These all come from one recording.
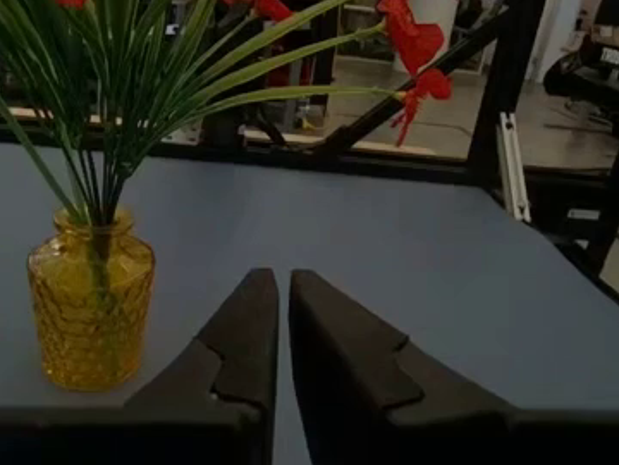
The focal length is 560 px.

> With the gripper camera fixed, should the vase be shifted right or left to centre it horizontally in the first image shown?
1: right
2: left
1
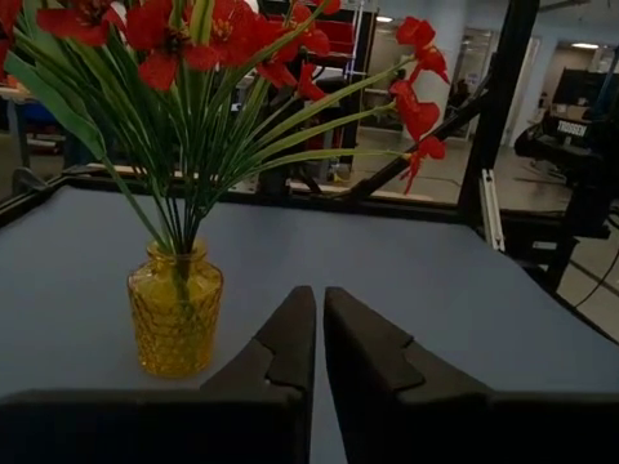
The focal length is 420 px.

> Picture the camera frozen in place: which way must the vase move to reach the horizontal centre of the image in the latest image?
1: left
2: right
2
